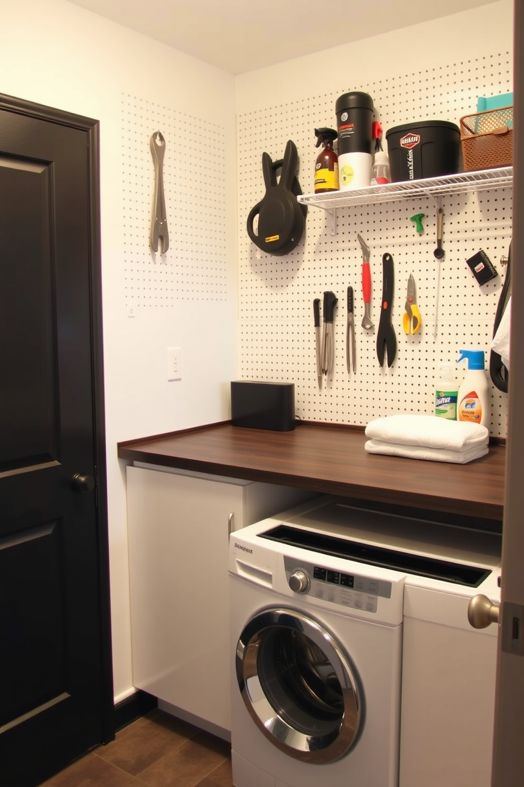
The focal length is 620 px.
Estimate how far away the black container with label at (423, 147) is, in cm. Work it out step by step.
Edge pixels: (387, 151), (460, 151)
Physical size ≈ 23.2 cm
Size in the image = 460 − 387 = 73 px
Distance = focal length × physical size / size in the image = 620 × 23.2 / 73 = 197.0 cm
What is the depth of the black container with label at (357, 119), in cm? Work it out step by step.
Edge pixels: (353, 91), (357, 152)
Physical size ≈ 21.0 cm
Size in the image = √((357 − 353)² + (152 − 91)²) = 61 px
Distance = focal length × physical size / size in the image = 620 × 21.0 / 61 = 213.4 cm
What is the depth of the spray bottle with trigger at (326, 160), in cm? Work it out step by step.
Edge pixels: (324, 127), (327, 192)
Physical size ≈ 23.2 cm
Size in the image = √((327 − 324)² + (192 − 127)²) = 65 px
Distance = focal length × physical size / size in the image = 620 × 23.2 / 65 = 221.3 cm
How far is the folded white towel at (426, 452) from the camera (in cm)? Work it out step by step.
Edge pixels: (364, 449), (487, 454)
Physical size ≈ 37.7 cm
Size in the image = √((487 − 364)² + (454 − 449)²) = 123 px
Distance = focal length × physical size / size in the image = 620 × 37.7 / 123 = 190.0 cm
